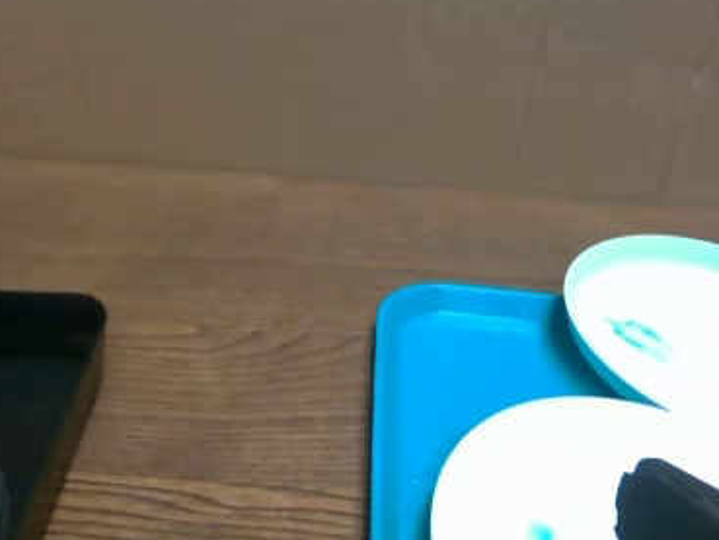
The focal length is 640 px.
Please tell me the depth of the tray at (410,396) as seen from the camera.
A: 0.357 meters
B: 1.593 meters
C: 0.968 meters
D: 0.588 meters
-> A
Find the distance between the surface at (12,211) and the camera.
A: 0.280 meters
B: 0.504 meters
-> B
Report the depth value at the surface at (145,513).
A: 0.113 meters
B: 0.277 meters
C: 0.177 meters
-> B
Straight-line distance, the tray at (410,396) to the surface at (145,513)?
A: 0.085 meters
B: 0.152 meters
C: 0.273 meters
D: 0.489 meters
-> B
